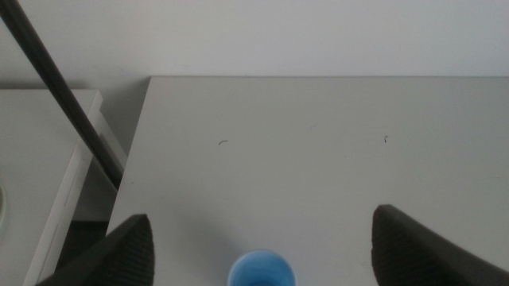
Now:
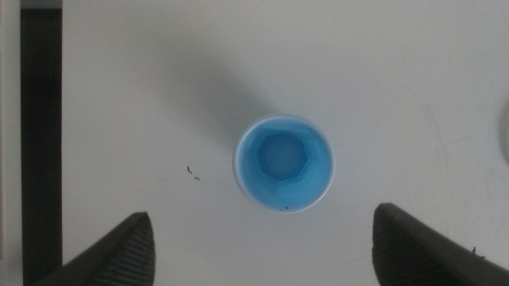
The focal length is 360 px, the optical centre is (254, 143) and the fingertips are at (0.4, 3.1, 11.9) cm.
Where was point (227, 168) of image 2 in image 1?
out of view
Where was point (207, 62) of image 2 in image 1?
[208, 225]
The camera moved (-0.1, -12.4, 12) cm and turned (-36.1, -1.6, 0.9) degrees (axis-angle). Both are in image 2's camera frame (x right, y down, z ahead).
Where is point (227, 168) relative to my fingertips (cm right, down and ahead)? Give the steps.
Same point in image 1: out of view, so can't triangulate
Estimated depth ≈ 33.5 cm
Right of the camera = (x − centre x) × depth / focal length = (227 − 254) × 33.5 / 360 = -2.5 cm
Down from the camera = (y − centre y) × depth / focal length = (168 − 143) × 33.5 / 360 = 2.3 cm
From the fingertips = (right, down, depth) − fingertips = (-2.5, 2.3, 33.5) − (0.4, 3.1, 11.9) = (-2.9, -0.8, 21.6) cm
Would closing now pinch that exact spot? no
